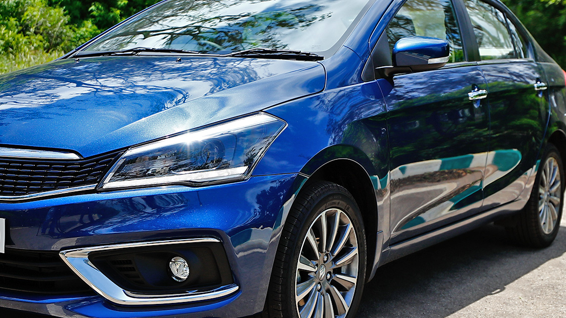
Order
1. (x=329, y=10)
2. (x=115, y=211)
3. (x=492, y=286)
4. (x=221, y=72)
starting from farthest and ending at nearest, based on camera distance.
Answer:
1. (x=492, y=286)
2. (x=329, y=10)
3. (x=221, y=72)
4. (x=115, y=211)

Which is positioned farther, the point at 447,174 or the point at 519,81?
the point at 519,81

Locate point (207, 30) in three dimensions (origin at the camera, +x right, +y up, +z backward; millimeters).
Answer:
(-377, 639, -4103)

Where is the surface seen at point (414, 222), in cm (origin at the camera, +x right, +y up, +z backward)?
(64, -31, -408)

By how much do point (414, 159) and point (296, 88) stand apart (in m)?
0.87

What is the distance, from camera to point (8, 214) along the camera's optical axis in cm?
284

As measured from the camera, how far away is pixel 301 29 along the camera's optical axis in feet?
12.8

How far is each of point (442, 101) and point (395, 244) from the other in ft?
2.58

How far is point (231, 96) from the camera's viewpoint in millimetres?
3145

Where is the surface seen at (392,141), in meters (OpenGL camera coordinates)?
(0.49, 0.08, -3.77)

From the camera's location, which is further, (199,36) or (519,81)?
(519,81)

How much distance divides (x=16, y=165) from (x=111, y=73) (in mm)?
807

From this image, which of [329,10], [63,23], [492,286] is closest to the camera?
[329,10]

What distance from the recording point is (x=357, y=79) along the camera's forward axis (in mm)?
3662

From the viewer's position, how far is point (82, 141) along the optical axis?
287 centimetres

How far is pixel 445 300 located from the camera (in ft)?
14.7

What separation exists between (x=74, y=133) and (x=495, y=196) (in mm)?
2857

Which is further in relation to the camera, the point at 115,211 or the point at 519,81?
the point at 519,81

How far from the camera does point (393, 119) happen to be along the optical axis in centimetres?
378

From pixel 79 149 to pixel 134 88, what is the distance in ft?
1.62

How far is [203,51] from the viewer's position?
12.7ft

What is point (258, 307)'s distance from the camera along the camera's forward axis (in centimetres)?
308

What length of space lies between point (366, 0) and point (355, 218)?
1.16 metres
